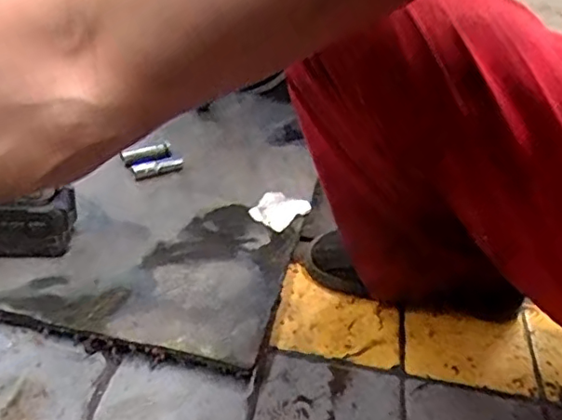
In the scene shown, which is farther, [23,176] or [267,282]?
[267,282]

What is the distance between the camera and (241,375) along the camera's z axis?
592 mm

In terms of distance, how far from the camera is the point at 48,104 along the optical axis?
0.847 feet

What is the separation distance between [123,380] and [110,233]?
21.7cm

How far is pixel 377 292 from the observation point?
0.695 meters

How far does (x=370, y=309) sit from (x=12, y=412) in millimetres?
404

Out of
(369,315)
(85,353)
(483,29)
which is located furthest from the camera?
(369,315)

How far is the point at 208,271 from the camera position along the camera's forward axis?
69.8 cm

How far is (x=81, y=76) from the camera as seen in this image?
0.858 feet

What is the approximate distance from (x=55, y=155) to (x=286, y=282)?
0.480 metres

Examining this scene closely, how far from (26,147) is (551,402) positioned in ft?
1.935

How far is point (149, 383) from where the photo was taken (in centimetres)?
59.0

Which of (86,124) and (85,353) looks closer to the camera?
(86,124)

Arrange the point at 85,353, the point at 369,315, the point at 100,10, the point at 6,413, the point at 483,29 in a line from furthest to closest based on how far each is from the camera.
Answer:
the point at 369,315, the point at 85,353, the point at 6,413, the point at 483,29, the point at 100,10

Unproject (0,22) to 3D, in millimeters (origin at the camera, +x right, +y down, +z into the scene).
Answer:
(-121, -81, 245)

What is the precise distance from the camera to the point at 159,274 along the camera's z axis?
0.690m

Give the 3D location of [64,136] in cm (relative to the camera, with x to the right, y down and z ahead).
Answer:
(-10.1, -3.5, 26.6)

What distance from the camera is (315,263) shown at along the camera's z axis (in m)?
0.721

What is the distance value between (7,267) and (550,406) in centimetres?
62.9

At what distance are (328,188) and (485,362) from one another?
0.287m

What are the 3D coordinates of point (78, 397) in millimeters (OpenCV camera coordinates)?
(-203, 188, 570)

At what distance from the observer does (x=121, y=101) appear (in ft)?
0.871

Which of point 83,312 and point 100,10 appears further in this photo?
point 83,312
